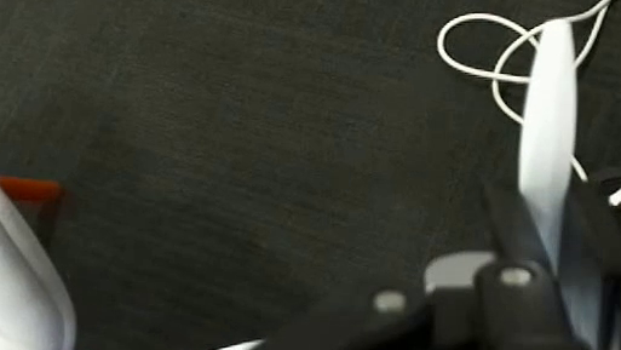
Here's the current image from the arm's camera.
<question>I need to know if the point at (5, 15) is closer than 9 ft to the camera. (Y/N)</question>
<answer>Y</answer>
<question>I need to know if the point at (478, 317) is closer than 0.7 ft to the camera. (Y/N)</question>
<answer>Y</answer>
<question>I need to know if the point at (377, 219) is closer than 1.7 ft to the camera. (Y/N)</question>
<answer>N</answer>
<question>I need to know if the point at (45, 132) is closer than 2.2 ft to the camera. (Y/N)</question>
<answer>N</answer>
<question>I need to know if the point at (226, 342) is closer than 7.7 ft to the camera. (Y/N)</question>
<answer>Y</answer>
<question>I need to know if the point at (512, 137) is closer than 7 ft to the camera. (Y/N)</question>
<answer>Y</answer>
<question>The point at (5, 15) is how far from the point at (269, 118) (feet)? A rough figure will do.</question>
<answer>approximately 2 ft</answer>
